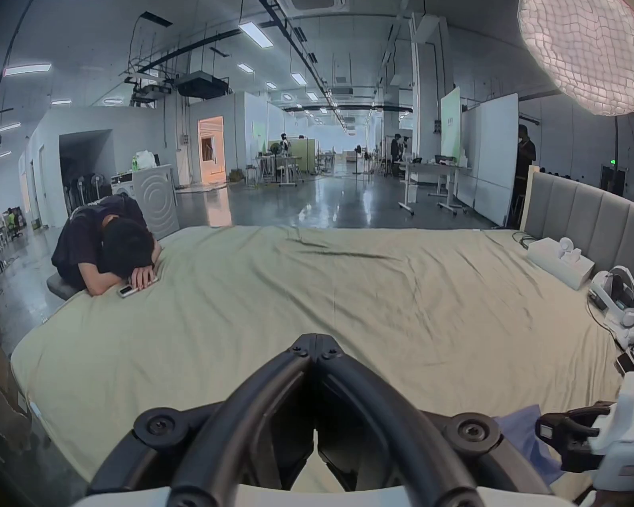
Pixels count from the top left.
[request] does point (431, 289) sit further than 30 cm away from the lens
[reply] Yes.
